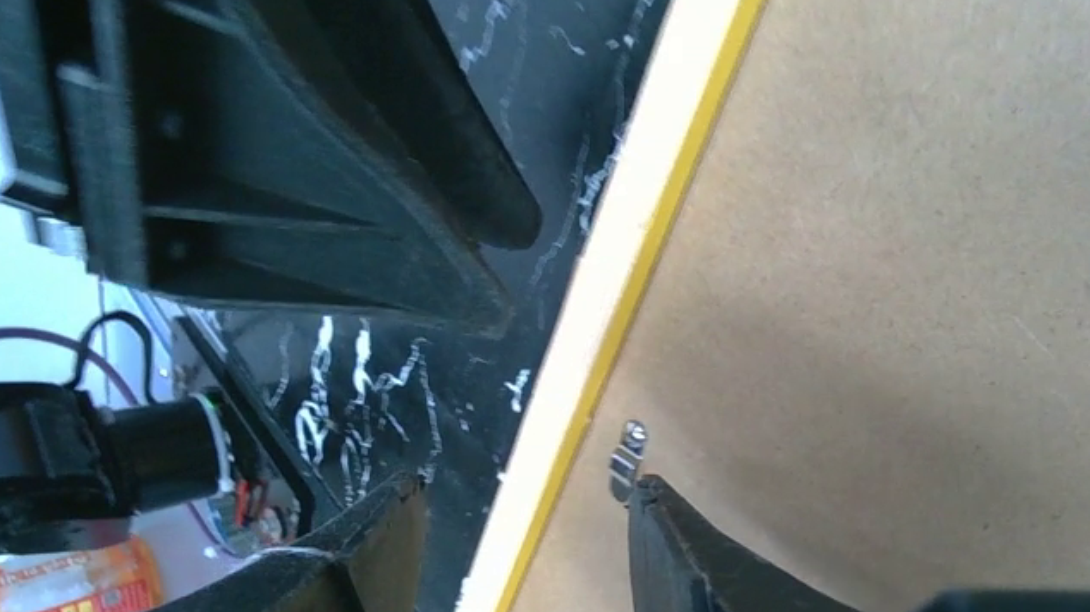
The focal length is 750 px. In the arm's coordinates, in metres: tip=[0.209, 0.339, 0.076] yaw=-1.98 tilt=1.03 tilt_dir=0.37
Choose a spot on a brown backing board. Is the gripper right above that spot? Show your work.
Brown backing board: at (951, 377)
Going straight down, the gripper lands at: (678, 444)
Gap right in the image ≈ 0.060 m
Gap up in the image ≈ 0.025 m
Image right, in the arm's axes = (cos(yaw), sin(yaw)) = (cos(-1.98), sin(-1.98)) = (-0.398, -0.917)
Image up, in the arm's axes = (-sin(yaw), cos(yaw)) = (0.917, -0.398)
Move = gap right × image right + gap up × image up = 0.060 × (-0.398, -0.917) + 0.025 × (0.917, -0.398) = (-0.001, -0.065) m
Target = tip + move = (0.209, 0.339) + (-0.001, -0.065) = (0.208, 0.274) m
Length of the move = √((-0.001)² + (-0.065)²) = 0.065 m
Lined up (within 0.02 m)? 0.065 ≥ 0.02, so no
